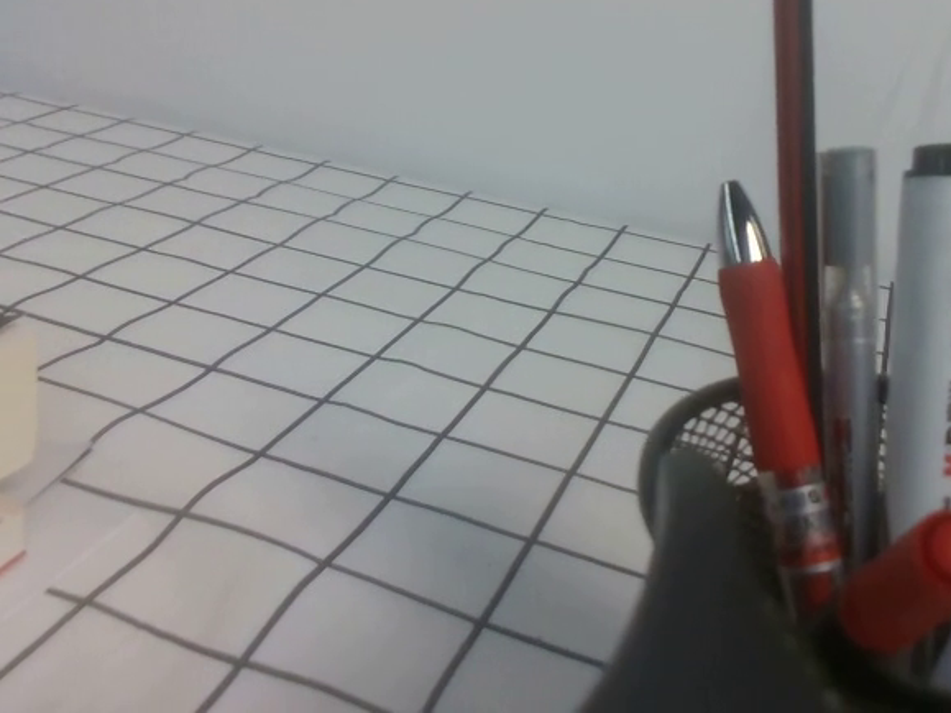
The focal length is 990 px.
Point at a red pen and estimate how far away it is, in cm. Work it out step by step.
Position in the image: (782, 434)
Edge pixels: (744, 404), (805, 391)
Span in the image = √((805 − 744)² + (404 − 391)²) = 62 px
Actual span ≈ 1.1 cm
Depth = focal length × actual span ÷ span in the image = 990 × 1.1 ÷ 62 = 17.6 cm
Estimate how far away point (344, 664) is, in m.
0.255
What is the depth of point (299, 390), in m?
0.382
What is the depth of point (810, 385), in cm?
18.7
